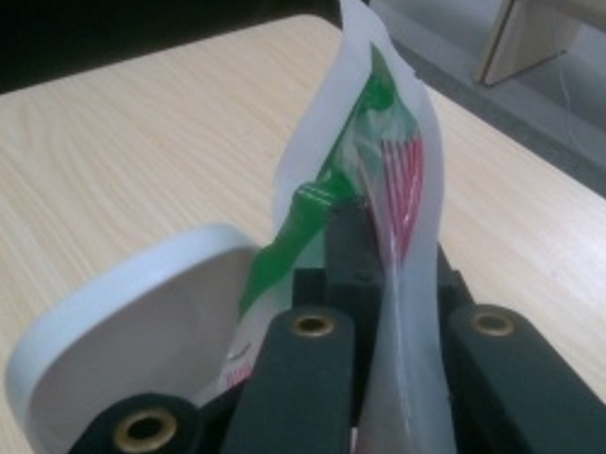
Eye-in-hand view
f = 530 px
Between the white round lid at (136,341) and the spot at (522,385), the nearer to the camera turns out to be the spot at (522,385).
